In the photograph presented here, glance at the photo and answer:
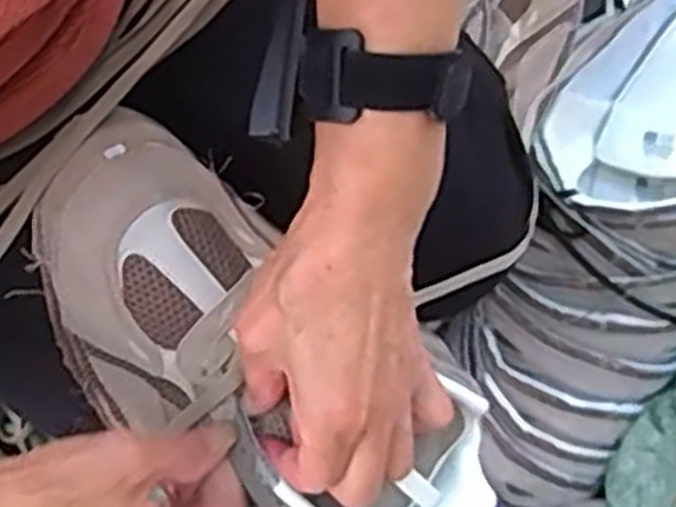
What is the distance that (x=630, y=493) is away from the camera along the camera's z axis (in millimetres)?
732

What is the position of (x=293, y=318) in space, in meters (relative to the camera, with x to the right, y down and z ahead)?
(-0.018, 0.025, 0.372)

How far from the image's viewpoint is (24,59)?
0.391 metres

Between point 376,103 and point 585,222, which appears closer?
point 376,103

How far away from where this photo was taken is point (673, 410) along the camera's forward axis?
74.0 cm

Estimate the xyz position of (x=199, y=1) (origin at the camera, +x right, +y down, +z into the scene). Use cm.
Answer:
(-6.8, -12.5, 45.4)

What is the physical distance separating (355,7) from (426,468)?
22.3 cm

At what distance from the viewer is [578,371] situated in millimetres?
725

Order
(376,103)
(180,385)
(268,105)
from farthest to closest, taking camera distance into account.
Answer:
(180,385) → (268,105) → (376,103)

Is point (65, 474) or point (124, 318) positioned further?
point (124, 318)

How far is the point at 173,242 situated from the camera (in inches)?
16.52

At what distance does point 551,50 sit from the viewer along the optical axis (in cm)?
65.3

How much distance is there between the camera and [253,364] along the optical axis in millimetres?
402

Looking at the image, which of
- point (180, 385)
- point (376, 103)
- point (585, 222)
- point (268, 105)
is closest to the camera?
point (376, 103)

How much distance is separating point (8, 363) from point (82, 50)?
16.8 centimetres

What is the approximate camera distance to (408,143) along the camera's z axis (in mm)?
357

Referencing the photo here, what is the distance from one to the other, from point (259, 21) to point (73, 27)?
0.301ft

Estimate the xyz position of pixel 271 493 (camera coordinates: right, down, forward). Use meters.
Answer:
(-0.030, 0.105, 0.423)

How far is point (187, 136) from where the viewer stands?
0.470 meters

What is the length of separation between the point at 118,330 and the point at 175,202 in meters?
0.066

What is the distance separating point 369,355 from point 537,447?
15.34 inches

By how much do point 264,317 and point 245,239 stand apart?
82 millimetres

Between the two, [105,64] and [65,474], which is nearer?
[65,474]
